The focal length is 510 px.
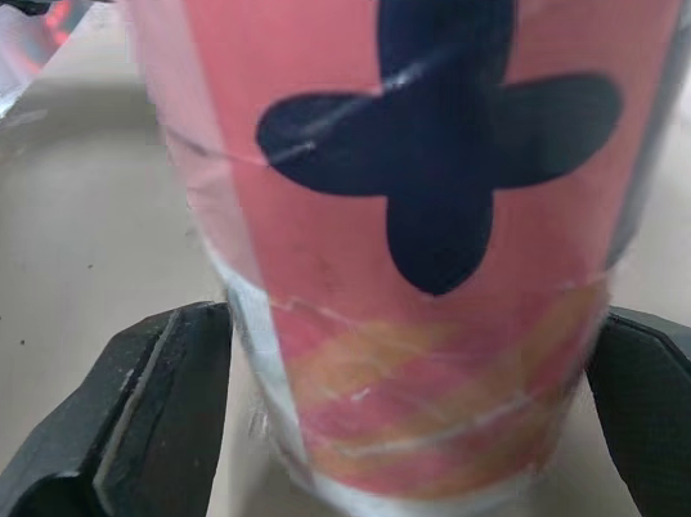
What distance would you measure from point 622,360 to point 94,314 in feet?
0.384

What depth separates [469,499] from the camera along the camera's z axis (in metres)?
0.081

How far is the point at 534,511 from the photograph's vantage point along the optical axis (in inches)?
3.22

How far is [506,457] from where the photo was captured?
0.078m

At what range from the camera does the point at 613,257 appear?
0.065 metres

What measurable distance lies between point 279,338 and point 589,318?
0.043 meters

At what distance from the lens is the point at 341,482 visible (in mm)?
82

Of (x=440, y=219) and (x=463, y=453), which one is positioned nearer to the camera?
(x=440, y=219)

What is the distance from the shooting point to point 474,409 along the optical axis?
67 millimetres

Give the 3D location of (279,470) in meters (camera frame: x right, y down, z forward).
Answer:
(-0.012, 0.039, 0.092)

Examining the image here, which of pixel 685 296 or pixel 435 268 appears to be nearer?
pixel 435 268

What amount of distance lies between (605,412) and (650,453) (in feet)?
0.034

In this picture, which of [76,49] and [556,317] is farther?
[76,49]

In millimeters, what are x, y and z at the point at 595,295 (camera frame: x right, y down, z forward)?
(33, 5, 66)

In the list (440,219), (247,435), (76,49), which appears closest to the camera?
(440,219)

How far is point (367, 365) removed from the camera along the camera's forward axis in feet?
0.206

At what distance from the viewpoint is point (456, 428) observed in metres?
0.070

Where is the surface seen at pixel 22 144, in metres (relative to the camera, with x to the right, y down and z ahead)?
(-0.137, -0.048, 0.215)

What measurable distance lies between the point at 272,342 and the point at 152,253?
0.298 feet

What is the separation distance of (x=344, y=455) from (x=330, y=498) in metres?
0.015

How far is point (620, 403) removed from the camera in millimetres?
78

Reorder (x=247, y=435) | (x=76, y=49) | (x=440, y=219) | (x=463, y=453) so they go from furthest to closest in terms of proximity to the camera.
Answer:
1. (x=76, y=49)
2. (x=247, y=435)
3. (x=463, y=453)
4. (x=440, y=219)
